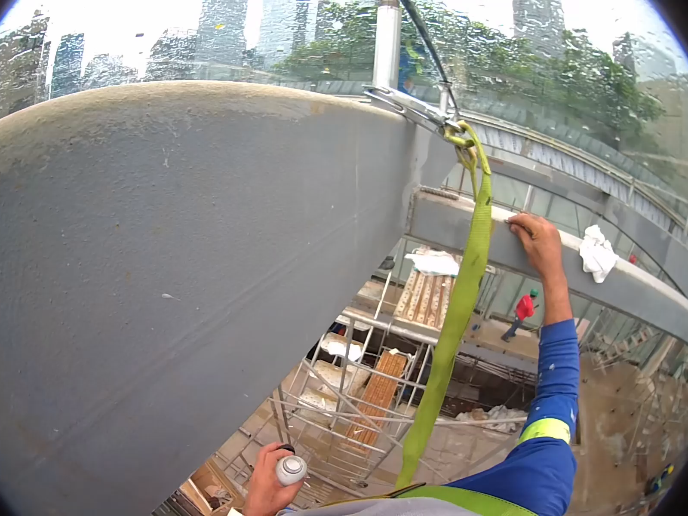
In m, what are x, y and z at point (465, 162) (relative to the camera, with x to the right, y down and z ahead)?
(0.198, -0.154, 0.376)

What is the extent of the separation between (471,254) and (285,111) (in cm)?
33.0

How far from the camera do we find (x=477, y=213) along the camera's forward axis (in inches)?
13.36

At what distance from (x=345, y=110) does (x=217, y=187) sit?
0.139m

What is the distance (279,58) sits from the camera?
1017 millimetres

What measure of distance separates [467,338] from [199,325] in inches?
252.57

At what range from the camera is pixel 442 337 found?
1.438 ft

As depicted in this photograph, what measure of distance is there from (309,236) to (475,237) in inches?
10.26

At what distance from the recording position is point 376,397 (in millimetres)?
3080

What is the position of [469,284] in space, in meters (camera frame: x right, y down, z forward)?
(0.199, 0.042, 0.387)

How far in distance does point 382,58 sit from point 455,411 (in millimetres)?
9373

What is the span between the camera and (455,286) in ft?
1.302

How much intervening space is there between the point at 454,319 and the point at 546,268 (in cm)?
19.0

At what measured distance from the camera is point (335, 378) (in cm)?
248.8

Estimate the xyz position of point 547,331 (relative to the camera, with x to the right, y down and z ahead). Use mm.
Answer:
(358, 127, 348)

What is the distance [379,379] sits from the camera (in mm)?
3360

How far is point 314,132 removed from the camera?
17.0cm

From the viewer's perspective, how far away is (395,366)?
344.6 centimetres
